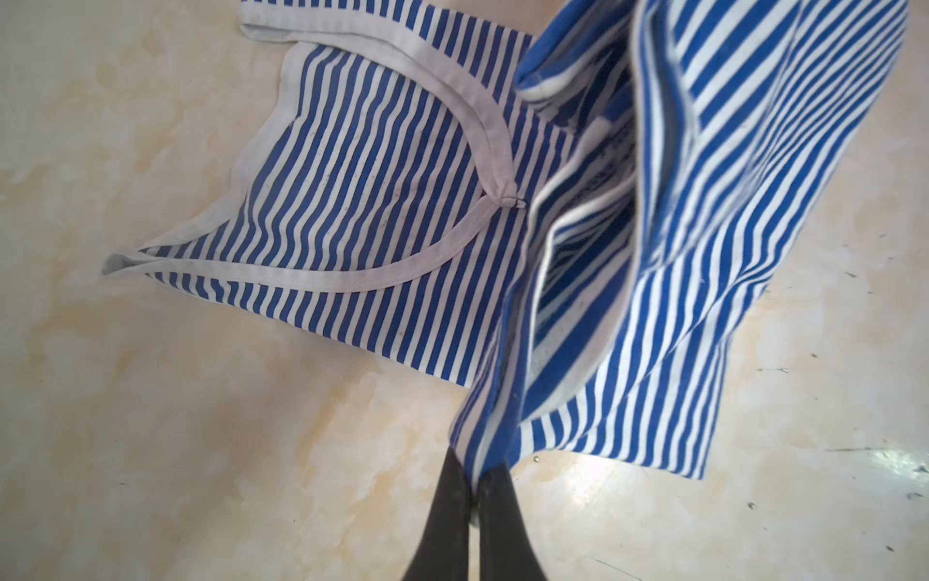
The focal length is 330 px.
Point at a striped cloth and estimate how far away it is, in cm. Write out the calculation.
Position in the image: (517, 212)
Edges: (151, 241), (794, 241)
Size in the image = 794 - 151 = 643 px
Actual size ≈ 40.0 cm
Depth = focal length · actual size / size in the image = 330 · 40.0 / 643 = 20.5 cm
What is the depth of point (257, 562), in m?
0.197
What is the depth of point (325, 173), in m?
0.211
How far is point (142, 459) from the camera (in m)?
0.204
